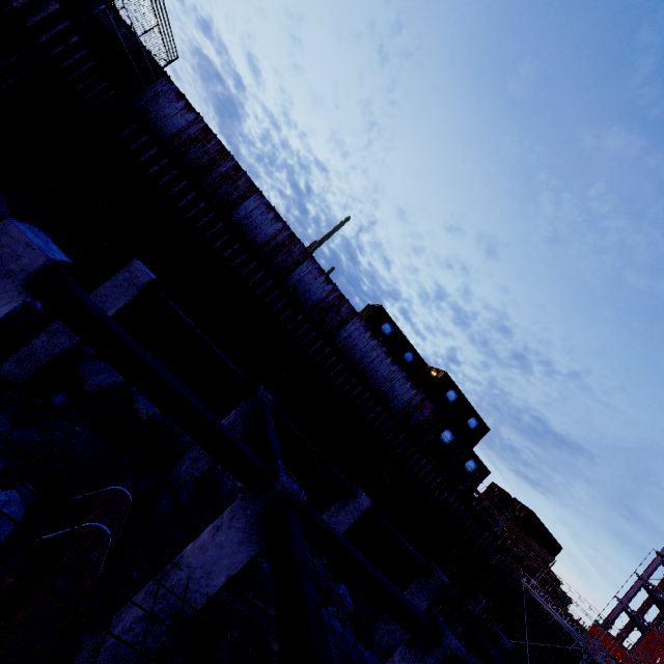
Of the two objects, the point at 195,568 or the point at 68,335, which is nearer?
the point at 195,568

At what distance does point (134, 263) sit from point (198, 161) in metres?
8.92

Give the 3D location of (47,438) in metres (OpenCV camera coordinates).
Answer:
(-6.88, 2.57, 8.02)

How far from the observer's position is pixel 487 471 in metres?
21.8

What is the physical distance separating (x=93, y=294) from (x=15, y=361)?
8.16 feet

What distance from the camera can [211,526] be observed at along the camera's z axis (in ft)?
18.3

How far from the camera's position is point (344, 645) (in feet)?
27.6

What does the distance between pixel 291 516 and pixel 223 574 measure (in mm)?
1610

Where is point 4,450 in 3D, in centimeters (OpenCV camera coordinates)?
(-713, 259, 723)

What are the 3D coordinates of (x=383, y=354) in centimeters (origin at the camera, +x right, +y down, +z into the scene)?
(291, 126, 1881)

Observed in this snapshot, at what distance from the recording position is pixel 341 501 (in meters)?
11.6

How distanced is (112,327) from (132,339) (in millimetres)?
333

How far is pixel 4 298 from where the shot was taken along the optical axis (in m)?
4.20

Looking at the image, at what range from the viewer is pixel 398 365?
19.2m

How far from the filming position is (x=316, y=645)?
298 centimetres

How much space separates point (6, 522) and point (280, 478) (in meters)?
4.99

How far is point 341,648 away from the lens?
831 centimetres

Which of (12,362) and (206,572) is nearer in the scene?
(206,572)

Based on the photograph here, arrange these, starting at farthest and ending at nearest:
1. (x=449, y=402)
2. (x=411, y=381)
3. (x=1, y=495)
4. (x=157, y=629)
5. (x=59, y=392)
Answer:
(x=449, y=402) → (x=411, y=381) → (x=59, y=392) → (x=1, y=495) → (x=157, y=629)

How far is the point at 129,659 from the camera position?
4.93 m

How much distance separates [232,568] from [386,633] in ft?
35.5

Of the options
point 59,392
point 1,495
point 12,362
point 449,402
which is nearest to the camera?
point 1,495

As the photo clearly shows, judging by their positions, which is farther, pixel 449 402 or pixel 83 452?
pixel 449 402
